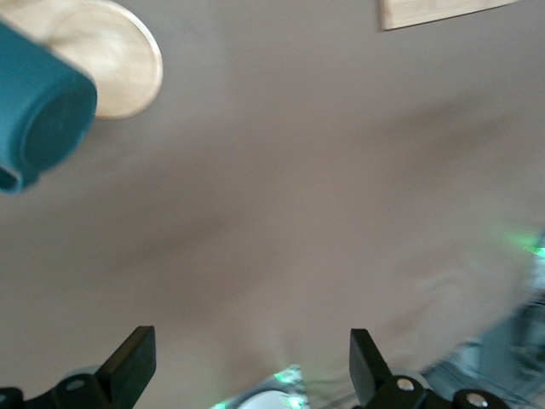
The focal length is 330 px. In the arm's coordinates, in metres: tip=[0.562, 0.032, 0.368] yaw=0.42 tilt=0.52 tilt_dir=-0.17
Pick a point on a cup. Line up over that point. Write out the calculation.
Cup: pixel (48, 100)
Spot straight below the gripper: (158, 170)
Error right in the image ≈ -0.079 m
Error up in the image ≈ 0.110 m
Image right, in the arm's axes = (cos(yaw), sin(yaw)) = (cos(0.42), sin(0.42)) = (0.913, 0.408)
Image up, in the arm's axes = (-sin(yaw), cos(yaw)) = (-0.408, 0.913)
Move = error right × image right + error up × image up = -0.079 × (0.913, 0.408) + 0.110 × (-0.408, 0.913) = (-0.117, 0.068) m
Target = tip + move = (0.562, 0.032) + (-0.117, 0.068) = (0.445, 0.100) m
Length of the move = √((-0.117)² + 0.068²) = 0.135 m
Lined up before moving (within 0.02 m)? 0.135 ≥ 0.02, so no
